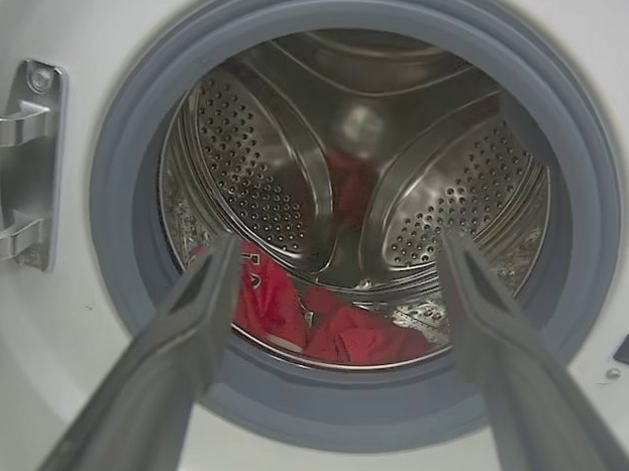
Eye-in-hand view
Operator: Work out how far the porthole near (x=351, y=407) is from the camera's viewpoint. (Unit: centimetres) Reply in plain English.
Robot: The depth is 40.9 cm.
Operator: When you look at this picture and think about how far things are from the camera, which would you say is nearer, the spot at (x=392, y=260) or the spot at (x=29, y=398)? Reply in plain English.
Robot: The spot at (x=29, y=398) is closest.
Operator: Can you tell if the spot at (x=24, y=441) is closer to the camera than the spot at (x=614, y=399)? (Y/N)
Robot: N
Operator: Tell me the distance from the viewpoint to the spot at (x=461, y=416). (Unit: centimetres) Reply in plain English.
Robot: Somewhere near 36.8 cm.
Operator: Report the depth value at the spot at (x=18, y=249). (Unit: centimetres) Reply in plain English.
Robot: 32.7 cm.
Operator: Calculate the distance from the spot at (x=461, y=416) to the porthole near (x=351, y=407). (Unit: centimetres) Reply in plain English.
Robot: They're about 8.9 cm apart.
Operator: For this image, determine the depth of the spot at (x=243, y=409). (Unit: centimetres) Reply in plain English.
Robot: The camera is 39.3 cm from the spot at (x=243, y=409).
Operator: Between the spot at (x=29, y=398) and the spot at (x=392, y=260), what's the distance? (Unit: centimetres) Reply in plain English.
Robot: It's about 49.5 cm.
